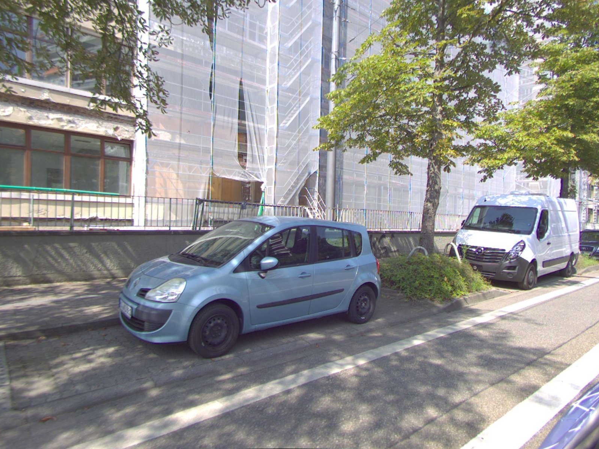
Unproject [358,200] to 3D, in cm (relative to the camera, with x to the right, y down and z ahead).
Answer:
(380, -148, 2417)

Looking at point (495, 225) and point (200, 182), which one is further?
point (200, 182)

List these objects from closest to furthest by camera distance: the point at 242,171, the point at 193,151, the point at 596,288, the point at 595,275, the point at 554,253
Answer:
the point at 596,288 < the point at 554,253 < the point at 595,275 < the point at 193,151 < the point at 242,171

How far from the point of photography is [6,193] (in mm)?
13461

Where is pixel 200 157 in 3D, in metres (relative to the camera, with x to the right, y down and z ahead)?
(-4.57, -2.97, 16.95)

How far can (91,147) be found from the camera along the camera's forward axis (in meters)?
17.5

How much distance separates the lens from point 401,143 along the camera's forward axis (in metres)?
11.9

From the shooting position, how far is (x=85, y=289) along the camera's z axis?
6.69m

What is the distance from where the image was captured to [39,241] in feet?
22.5

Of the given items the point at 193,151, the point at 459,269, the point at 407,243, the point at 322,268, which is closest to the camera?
the point at 322,268

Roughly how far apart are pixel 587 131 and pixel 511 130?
2.34 metres

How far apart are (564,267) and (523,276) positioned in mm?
3295

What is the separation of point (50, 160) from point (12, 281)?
1629 centimetres

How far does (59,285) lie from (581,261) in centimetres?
1656

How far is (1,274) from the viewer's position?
21.3 feet

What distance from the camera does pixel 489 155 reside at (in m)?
15.5

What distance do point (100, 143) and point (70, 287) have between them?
10.9 metres

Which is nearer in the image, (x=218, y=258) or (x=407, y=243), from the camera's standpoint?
(x=218, y=258)

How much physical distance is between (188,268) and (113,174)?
1849 cm

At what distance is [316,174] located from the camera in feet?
68.9

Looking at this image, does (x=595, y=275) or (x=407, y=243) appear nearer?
(x=595, y=275)

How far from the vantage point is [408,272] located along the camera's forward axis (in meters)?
7.97

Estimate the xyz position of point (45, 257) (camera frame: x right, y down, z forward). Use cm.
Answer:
(-486, 61, 694)
